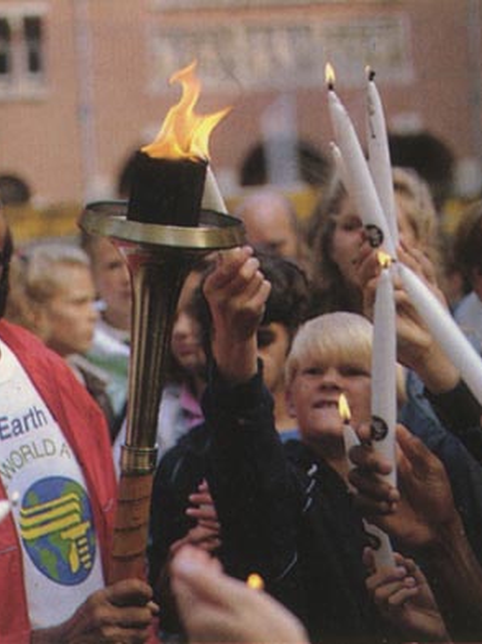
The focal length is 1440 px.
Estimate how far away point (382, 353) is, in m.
1.884
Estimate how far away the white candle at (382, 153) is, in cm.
201.6
